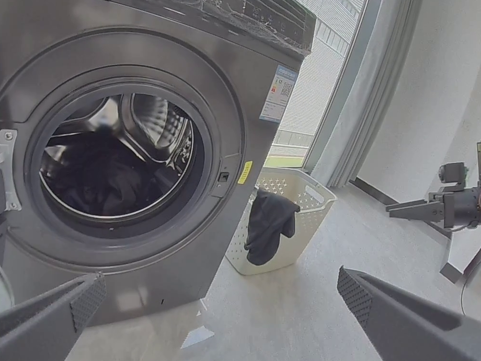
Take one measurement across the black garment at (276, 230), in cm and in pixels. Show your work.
Real span ≈ 14.8 cm
Endpoints: (247, 224), (294, 235)
Span in the image = √((294 - 247)² + (235 - 224)²) = 48 px
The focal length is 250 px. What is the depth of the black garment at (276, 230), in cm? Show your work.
Distance from the camera = focal length · real span / span in the image = 250 · 14.8 / 48 = 77.1 cm
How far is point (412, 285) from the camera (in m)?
1.034
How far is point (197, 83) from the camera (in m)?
0.386
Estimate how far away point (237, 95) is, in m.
0.427
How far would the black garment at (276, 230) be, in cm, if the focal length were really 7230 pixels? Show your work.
Distance from the camera = focal length · real span / span in the image = 7230 · 14.8 / 48 = 2229.2 cm
